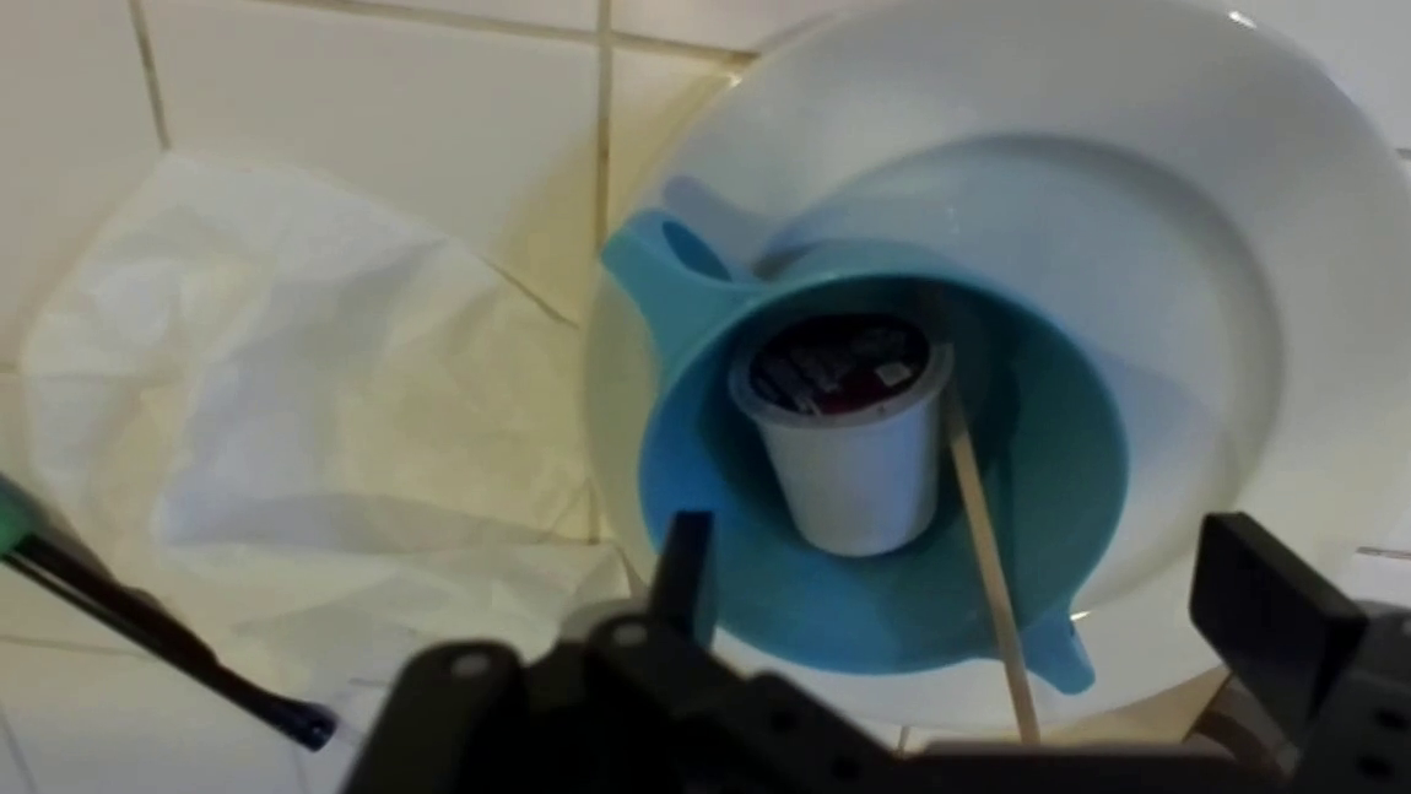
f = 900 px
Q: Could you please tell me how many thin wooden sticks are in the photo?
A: One wooden stick
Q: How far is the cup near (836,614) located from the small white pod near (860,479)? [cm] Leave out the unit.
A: 3.5
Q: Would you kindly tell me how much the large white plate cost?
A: I'm afraid the photo can't tell me how much the plate cost.
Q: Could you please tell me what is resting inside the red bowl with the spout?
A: The bowl with the spout is actually blue, and it holds a small white container and a thin stick.
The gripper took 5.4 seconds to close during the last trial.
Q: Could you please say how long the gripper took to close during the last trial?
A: The gripper took 5.4 seconds to close.
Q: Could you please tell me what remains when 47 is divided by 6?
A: A remainder of 5
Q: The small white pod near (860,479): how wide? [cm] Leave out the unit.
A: 4.3
